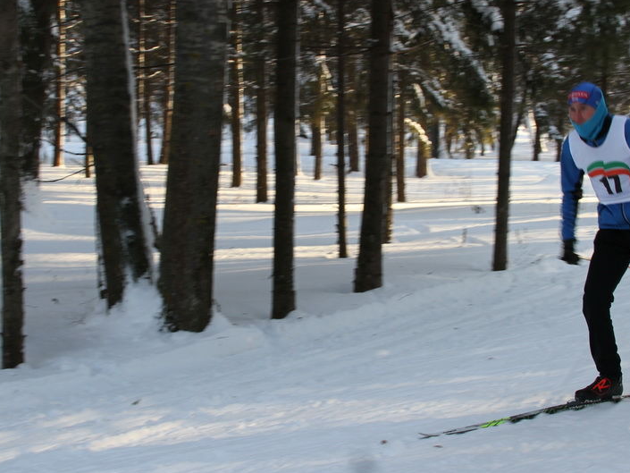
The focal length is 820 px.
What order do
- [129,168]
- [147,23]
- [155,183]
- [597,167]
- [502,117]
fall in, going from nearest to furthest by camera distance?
[597,167] < [129,168] < [502,117] < [147,23] < [155,183]

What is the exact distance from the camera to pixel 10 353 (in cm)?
795

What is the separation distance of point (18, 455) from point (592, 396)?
3792 millimetres

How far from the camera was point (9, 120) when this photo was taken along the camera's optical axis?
7646 millimetres

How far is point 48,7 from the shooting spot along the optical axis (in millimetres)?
15049

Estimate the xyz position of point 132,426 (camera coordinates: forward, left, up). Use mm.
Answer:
(6005, 1312, -1370)

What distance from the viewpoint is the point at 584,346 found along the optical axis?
7.33 metres

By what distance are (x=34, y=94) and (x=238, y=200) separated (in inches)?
406

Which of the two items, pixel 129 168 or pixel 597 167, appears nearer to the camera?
pixel 597 167

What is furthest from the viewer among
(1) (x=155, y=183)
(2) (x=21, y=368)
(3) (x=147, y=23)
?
(1) (x=155, y=183)

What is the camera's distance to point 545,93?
13.9 meters

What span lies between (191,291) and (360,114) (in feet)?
41.2

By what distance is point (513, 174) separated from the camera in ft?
129

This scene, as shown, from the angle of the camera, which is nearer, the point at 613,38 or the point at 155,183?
the point at 613,38

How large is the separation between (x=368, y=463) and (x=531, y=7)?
1014cm

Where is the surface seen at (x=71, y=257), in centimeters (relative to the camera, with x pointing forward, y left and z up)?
(1553, 456, -39)

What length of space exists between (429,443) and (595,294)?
1.43 meters

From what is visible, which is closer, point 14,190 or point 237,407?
point 237,407

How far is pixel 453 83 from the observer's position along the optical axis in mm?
13649

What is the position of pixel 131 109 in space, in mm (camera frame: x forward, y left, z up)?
(9361, 2083, 1448)

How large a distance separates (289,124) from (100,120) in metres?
2.22

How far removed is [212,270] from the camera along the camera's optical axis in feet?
28.3

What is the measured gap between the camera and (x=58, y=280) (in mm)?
13366
